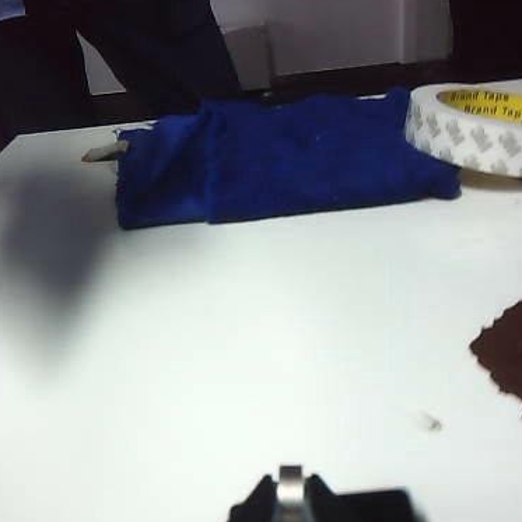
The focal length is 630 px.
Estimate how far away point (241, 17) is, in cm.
357.0
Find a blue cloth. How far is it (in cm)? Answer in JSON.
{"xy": [238, 160], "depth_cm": 41.3}
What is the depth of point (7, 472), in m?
0.225
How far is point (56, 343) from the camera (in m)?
0.290
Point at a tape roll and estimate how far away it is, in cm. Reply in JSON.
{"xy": [477, 128], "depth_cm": 35.7}
